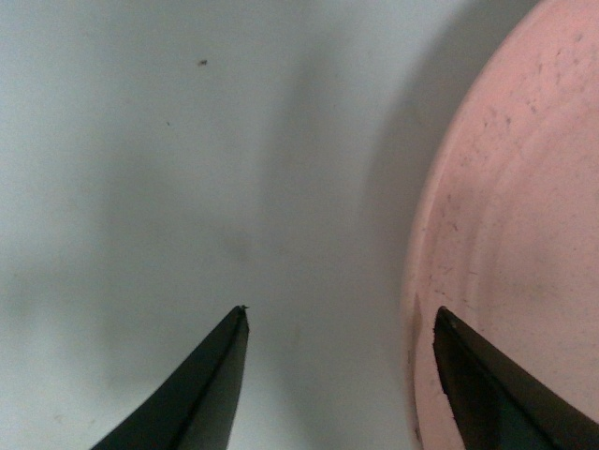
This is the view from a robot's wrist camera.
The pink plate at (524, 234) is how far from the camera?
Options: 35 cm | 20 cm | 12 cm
12 cm
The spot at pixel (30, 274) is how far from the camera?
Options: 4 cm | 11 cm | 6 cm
11 cm
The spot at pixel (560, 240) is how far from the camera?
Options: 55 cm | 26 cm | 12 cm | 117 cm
12 cm
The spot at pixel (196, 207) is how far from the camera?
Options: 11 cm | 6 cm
11 cm
